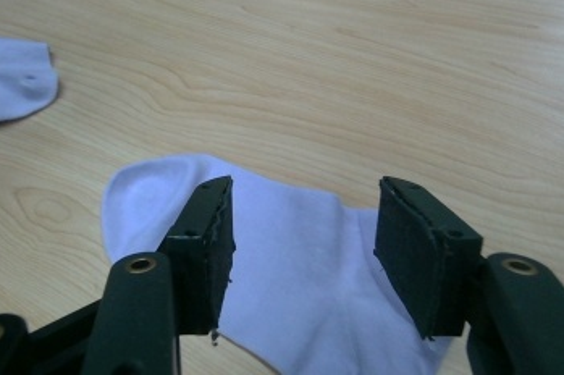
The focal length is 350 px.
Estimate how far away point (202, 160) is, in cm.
20.9
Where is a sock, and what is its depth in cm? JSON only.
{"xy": [315, 314], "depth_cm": 15.1}
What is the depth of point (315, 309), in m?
0.152
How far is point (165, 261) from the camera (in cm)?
7.0
